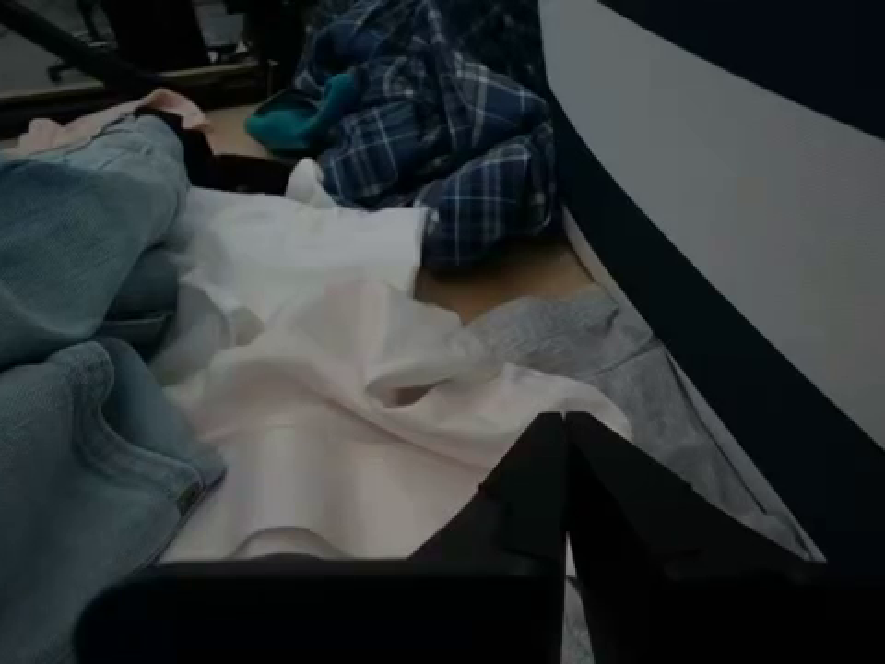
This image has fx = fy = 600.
Operator: Bucketing x into two bins where bin 0 is the left half, which does the part of the light blue garment at (65,471) fall in, column 0 or column 1?
Robot: Column 0
Operator: Which side of the image is free of the light blue garment at (65,471), right or left?
Robot: Right
